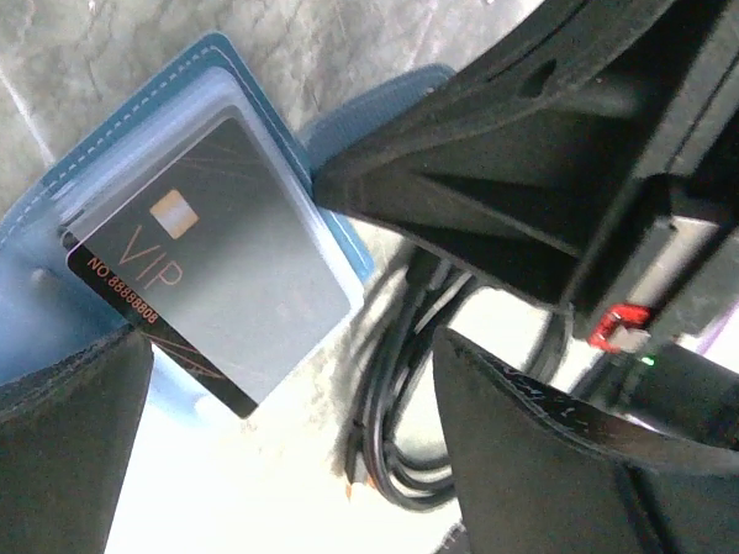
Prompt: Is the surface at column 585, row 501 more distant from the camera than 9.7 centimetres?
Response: no

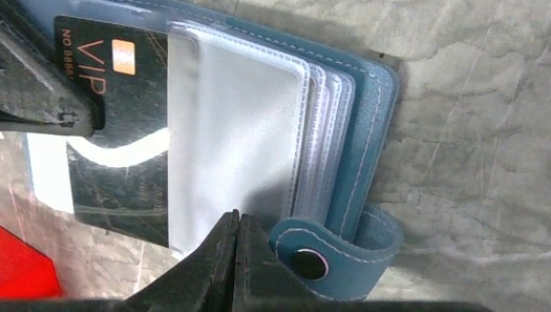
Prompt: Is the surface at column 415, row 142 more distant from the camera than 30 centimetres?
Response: no

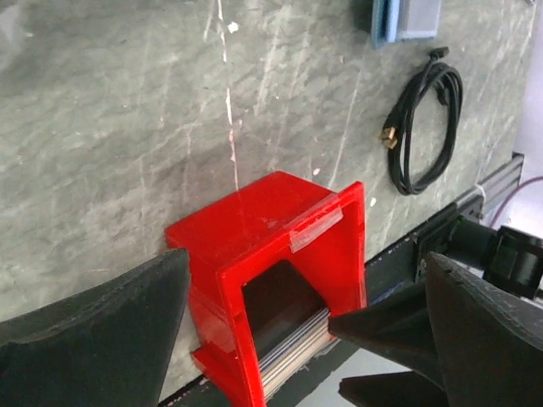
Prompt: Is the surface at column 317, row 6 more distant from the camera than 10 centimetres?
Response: yes

